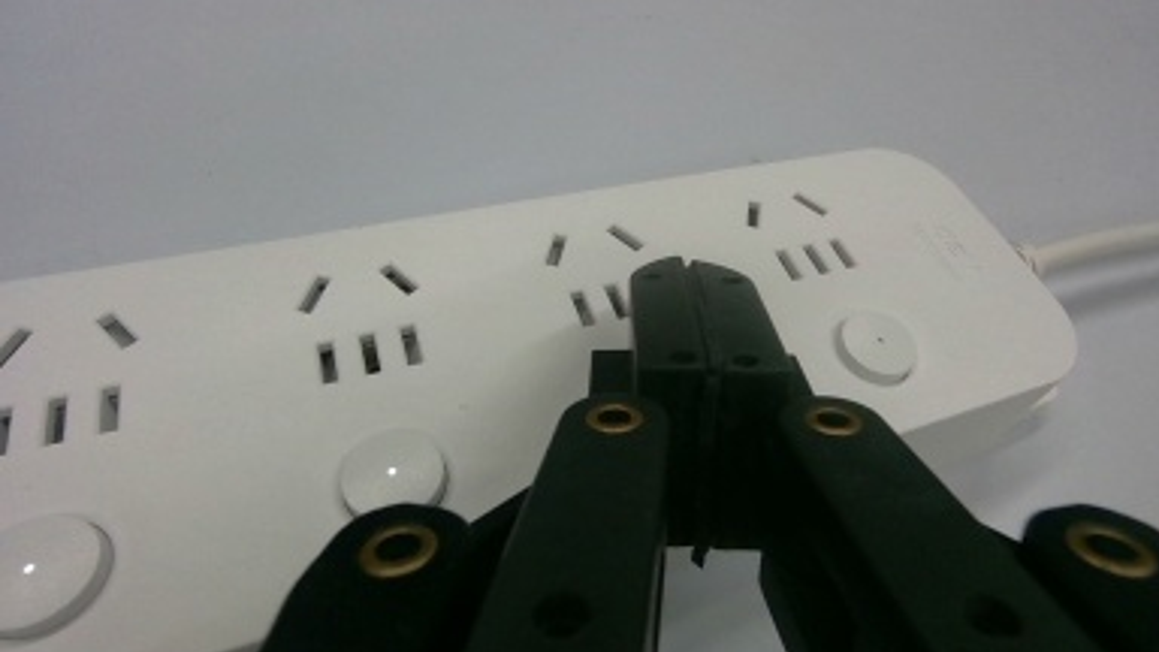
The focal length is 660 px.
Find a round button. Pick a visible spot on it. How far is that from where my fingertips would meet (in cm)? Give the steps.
Where the fingertips would meet: pixel (698, 365), depth ~ 11.2 cm
Round button: pixel (55, 550), depth ~ 8.1 cm
Ahead = object depth - fingertip depth = 8.1 - 11.2 = -3.1 cm
Right of the fingertips ~ -8.2 cm
Down from the fingertips ~ 2.3 cm
Total distance = sqrt(ahead**2 + right**2 + down**2) = sqrt((-3.1)**2 + (-8.2)**2 + 2.3**2) = 9.1 cm
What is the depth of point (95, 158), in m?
0.164
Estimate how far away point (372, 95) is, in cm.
19.4
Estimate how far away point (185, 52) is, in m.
0.194
